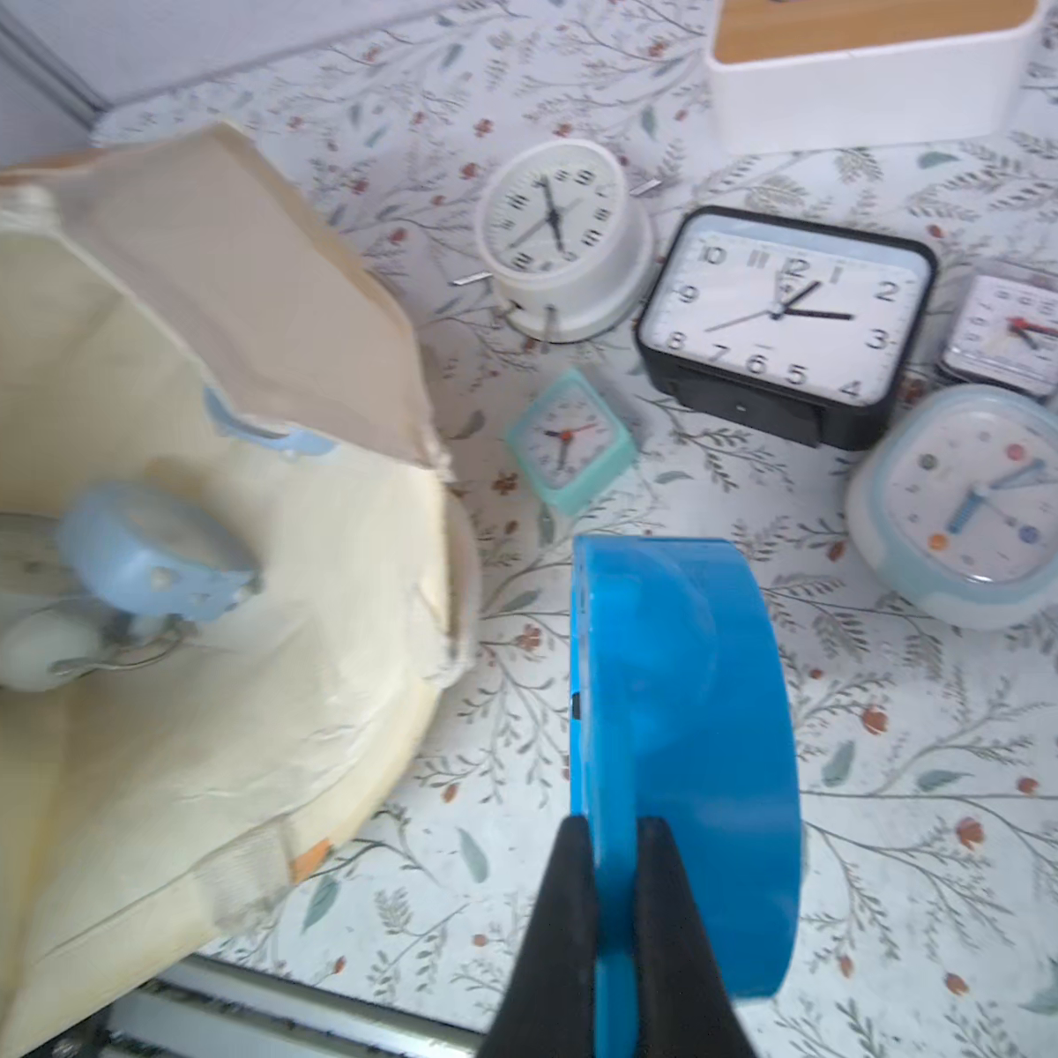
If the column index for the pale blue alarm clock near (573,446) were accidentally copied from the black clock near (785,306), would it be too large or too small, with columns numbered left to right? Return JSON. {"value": "too large"}
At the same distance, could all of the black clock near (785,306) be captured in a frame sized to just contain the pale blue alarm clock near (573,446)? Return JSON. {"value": "no"}
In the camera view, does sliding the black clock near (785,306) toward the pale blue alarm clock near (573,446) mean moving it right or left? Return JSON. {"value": "left"}
